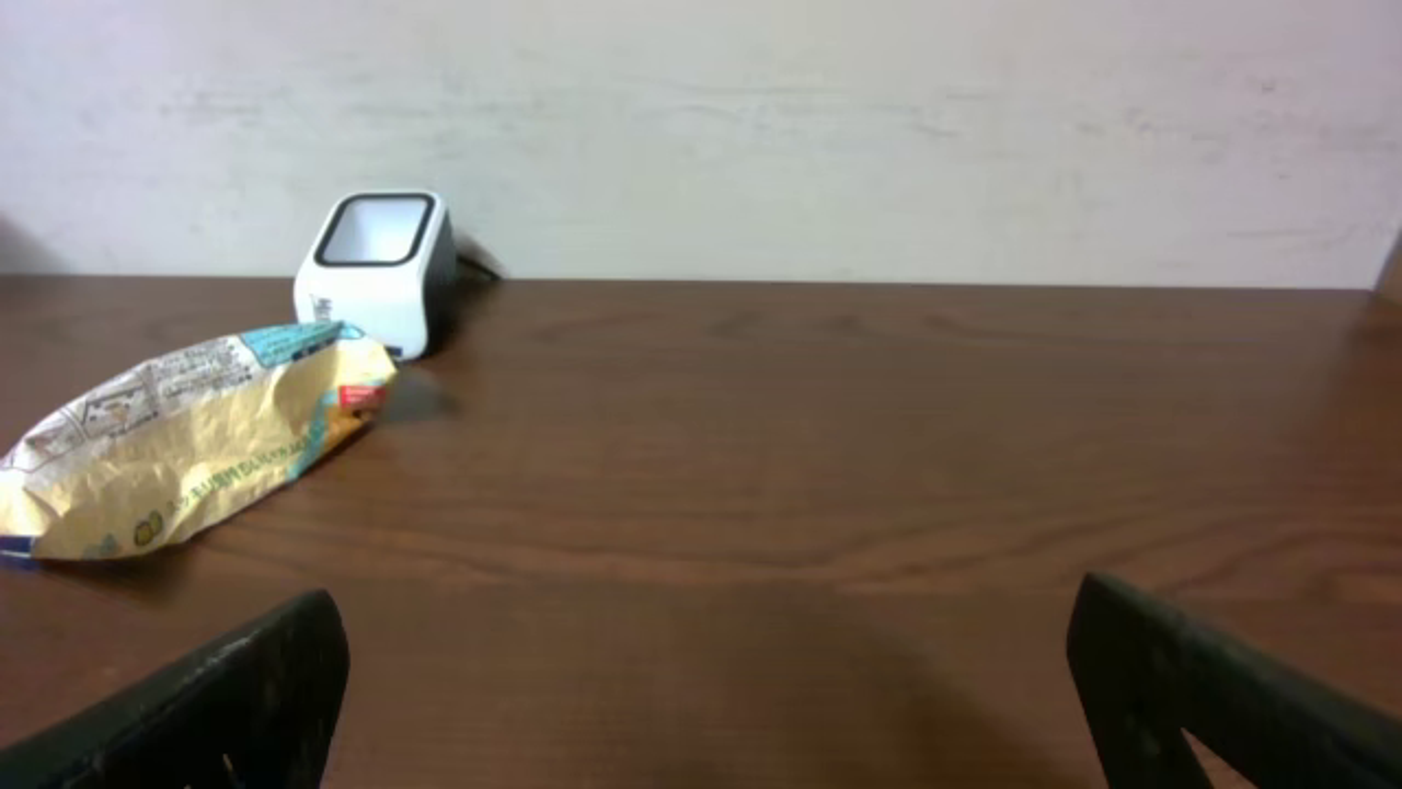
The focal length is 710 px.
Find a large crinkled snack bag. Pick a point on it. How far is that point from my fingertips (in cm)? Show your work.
Where the fingertips would meet: at (693, 652), depth ~ 9.5 cm
Large crinkled snack bag: at (211, 424), depth ~ 34.6 cm
Forward = object depth - fingertip depth = 34.6 - 9.5 = 25.1 cm
Right of the fingertips ~ -23.7 cm
Down from the fingertips ~ -1.9 cm
Straight-line distance = sqrt(forward**2 + right**2 + down**2) = sqrt(25.1**2 + (-23.7)**2 + (-1.9)**2) = 34.6 cm
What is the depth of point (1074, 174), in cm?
54.9
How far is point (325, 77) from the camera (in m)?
0.535
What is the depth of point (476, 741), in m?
0.254
